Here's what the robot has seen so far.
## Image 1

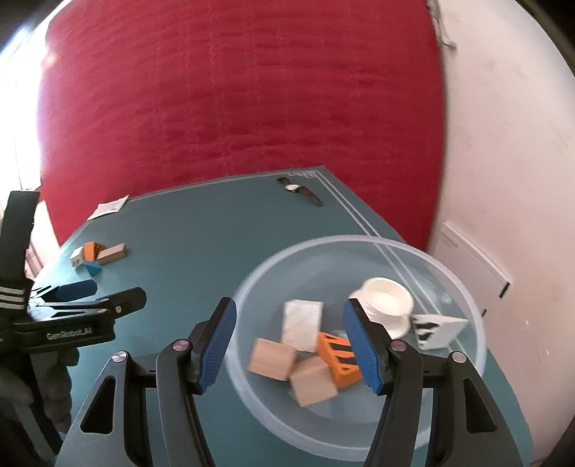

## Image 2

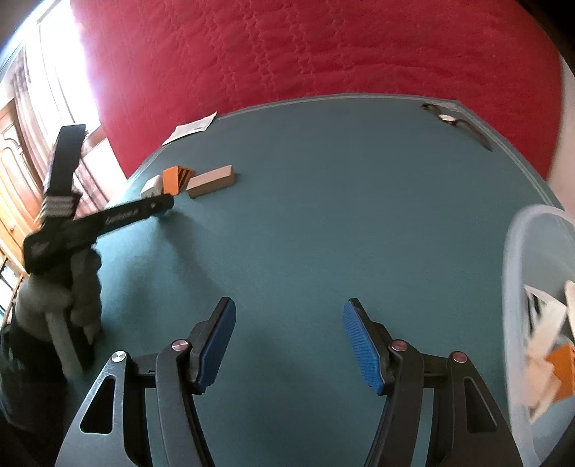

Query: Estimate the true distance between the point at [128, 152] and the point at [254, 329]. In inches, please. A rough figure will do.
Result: 35
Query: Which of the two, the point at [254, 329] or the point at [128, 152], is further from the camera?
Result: point at [128, 152]
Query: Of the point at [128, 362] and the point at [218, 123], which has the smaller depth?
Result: point at [128, 362]
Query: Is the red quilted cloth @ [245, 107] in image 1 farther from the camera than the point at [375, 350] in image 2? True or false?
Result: True.
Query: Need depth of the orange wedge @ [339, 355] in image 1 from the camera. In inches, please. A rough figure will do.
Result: 5
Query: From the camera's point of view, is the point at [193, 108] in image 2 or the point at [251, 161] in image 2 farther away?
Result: point at [193, 108] in image 2
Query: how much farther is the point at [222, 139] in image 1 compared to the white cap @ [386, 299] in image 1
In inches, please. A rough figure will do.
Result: 15
